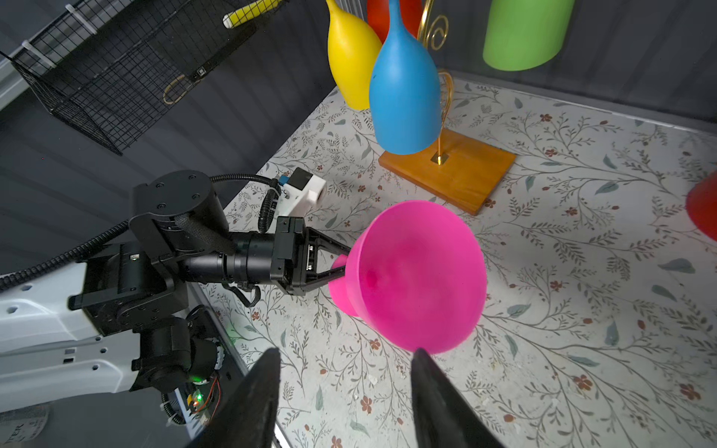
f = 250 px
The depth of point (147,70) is 17.4 inches.
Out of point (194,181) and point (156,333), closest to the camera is point (194,181).
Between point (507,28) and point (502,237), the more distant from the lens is point (502,237).
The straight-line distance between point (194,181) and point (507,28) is 14.1 inches.
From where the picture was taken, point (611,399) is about 11.1 inches away.
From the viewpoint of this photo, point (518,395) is 12.1 inches away.
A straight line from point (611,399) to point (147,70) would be 31.3 inches long.
